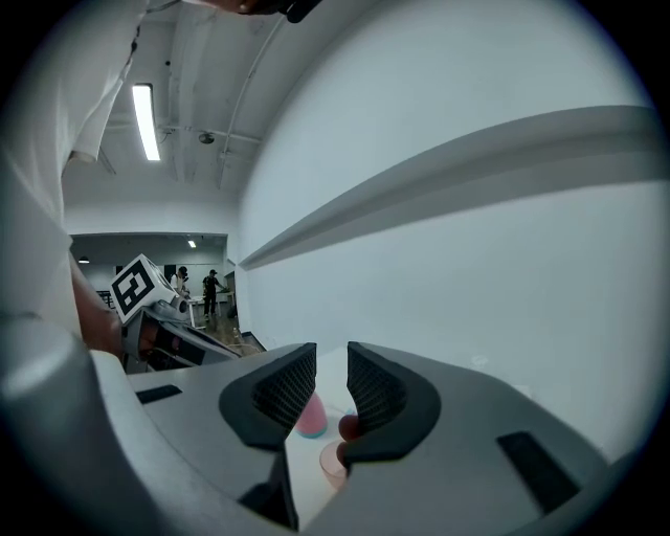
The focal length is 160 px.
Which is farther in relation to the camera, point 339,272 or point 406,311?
point 339,272

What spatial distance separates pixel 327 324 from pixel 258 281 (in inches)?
67.88

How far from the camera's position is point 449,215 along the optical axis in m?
0.46

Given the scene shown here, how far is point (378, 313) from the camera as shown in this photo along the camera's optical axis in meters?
0.69

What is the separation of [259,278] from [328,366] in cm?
199.6

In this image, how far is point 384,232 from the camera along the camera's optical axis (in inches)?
26.32

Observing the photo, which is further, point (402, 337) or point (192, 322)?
point (192, 322)

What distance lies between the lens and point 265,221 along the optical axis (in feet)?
4.84

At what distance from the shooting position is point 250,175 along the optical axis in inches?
88.28

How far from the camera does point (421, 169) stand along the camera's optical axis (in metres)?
0.46

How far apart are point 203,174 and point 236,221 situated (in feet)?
4.12

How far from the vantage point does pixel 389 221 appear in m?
0.65

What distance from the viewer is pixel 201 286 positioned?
4224mm

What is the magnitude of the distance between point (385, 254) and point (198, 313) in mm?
5603

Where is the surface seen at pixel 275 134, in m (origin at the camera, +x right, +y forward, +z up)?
(-0.602, 1.393, 1.444)

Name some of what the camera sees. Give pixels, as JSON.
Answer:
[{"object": "ceiling strip light", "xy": [146, 124]}, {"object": "grey band", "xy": [472, 173]}]

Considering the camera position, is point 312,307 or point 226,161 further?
point 226,161

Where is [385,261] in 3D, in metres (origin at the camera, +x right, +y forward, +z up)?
(0.237, 0.665, 0.022)
